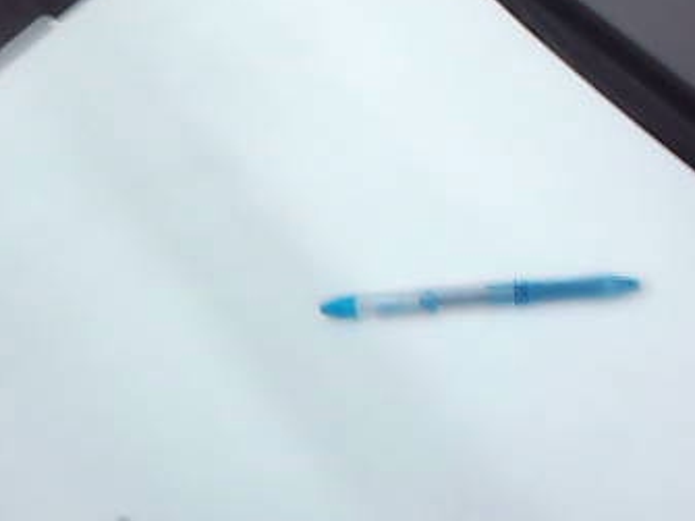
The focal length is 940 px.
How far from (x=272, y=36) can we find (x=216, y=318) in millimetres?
158

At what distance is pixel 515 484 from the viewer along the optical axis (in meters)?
0.39

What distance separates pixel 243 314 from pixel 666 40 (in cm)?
80.4

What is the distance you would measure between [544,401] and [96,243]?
22.8 cm

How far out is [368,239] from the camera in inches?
17.50

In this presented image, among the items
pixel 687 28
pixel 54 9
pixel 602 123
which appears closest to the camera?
pixel 602 123

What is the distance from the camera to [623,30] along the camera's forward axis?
44.93 inches

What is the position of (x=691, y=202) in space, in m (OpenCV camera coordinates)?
(0.150, -0.026, 0.423)

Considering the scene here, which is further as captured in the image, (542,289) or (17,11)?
(17,11)

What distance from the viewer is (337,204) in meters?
0.45

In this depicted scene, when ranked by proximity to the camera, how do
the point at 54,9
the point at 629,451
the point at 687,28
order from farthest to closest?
the point at 54,9 → the point at 687,28 → the point at 629,451

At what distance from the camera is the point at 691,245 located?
1.364ft

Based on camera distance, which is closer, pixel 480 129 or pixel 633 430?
pixel 633 430

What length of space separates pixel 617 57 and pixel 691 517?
89.3 centimetres

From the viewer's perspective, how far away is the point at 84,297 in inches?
18.09

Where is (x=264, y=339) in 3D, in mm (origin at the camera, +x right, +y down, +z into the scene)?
(-38, 36, 435)

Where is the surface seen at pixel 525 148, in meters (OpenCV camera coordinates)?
(0.084, -0.053, 0.447)

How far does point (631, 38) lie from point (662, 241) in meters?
0.79

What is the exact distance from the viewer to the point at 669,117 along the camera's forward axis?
1.15 meters

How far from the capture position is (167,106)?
492 millimetres

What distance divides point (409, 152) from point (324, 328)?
0.315 ft

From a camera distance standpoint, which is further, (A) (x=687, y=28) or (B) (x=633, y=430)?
(A) (x=687, y=28)

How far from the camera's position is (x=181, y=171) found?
476 millimetres
